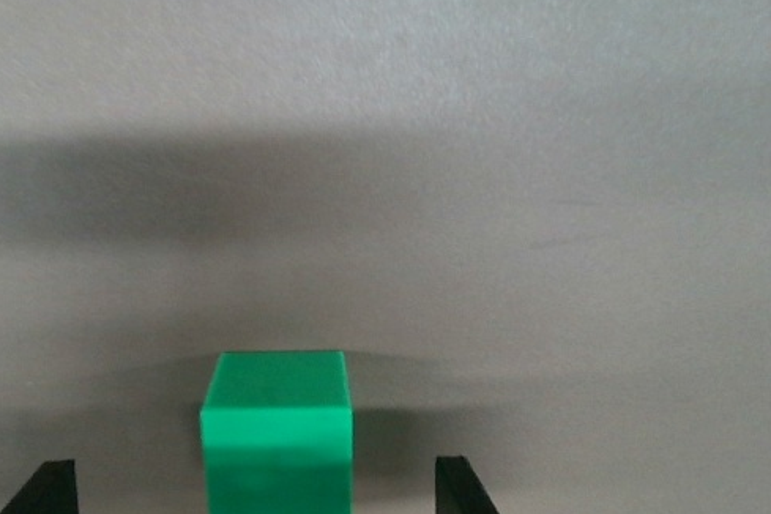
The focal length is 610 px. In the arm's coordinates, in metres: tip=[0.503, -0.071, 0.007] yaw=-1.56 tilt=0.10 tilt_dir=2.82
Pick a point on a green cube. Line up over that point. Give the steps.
Green cube: pixel (278, 413)
Going straight down, the gripper lands at: (257, 468)
Gap right in the image ~ 0.008 m
Gap up in the image ~ 0.027 m
Image right, in the arm's axes = (cos(yaw), sin(yaw)) = (cos(-1.56), sin(-1.56)) = (0.011, -1.000)
Image up, in the arm's axes = (-sin(yaw), cos(yaw)) = (1.000, 0.011)
Move = gap right * image right + gap up * image up = 0.008 * (0.011, -1.000) + 0.027 * (1.000, 0.011) = (0.027, -0.008) m
Goal = tip + move = (0.503, -0.071) + (0.027, -0.008) = (0.530, -0.079) m
Distance to move = sqrt(0.027**2 + (-0.008)**2) = 0.028 m
Already lined up (within 0.02 m)? 0.028 >= 0.02, so no
